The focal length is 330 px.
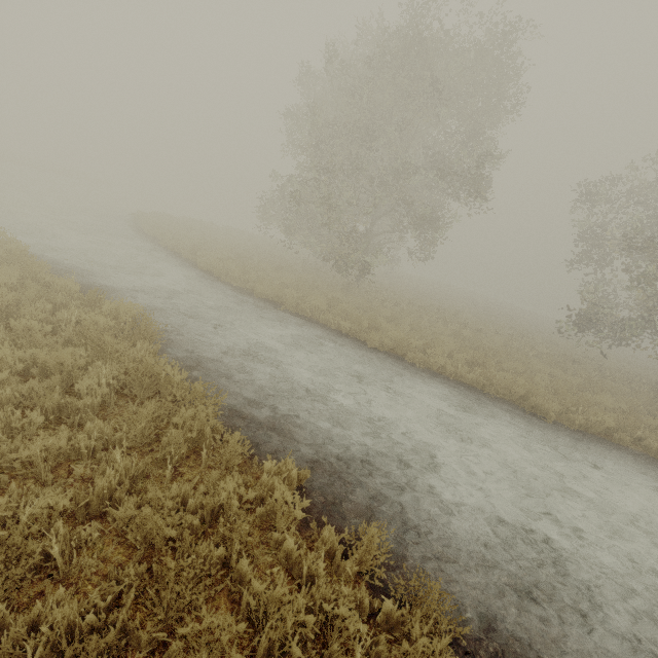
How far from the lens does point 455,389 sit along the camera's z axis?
394 inches

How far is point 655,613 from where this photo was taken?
172 inches

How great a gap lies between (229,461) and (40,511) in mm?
1923

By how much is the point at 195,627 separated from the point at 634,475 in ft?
33.5

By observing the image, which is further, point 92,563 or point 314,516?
point 314,516

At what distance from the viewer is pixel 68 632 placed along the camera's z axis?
2.34 meters

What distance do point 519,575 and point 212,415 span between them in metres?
4.64

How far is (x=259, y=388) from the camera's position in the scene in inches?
268

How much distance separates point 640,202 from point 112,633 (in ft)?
78.4

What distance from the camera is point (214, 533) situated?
3.54 metres

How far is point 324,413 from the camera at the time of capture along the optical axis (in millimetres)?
6613

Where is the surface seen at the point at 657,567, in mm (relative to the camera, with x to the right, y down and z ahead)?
(5261, 3812, 5270)

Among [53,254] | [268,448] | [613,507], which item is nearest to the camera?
[268,448]

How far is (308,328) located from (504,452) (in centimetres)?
685

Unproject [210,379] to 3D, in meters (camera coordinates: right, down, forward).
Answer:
(-2.35, 1.01, 6.51)

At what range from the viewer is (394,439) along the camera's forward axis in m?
6.51

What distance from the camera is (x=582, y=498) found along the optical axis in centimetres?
650

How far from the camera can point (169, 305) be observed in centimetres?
979

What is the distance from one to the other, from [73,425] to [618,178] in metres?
25.4

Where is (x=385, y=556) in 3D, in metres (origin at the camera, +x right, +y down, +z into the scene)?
(0.63, 2.55, 3.68)

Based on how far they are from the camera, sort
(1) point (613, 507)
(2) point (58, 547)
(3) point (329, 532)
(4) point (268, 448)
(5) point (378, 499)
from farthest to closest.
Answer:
(1) point (613, 507), (4) point (268, 448), (5) point (378, 499), (3) point (329, 532), (2) point (58, 547)

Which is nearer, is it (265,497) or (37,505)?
(37,505)

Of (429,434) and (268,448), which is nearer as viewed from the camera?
(268,448)
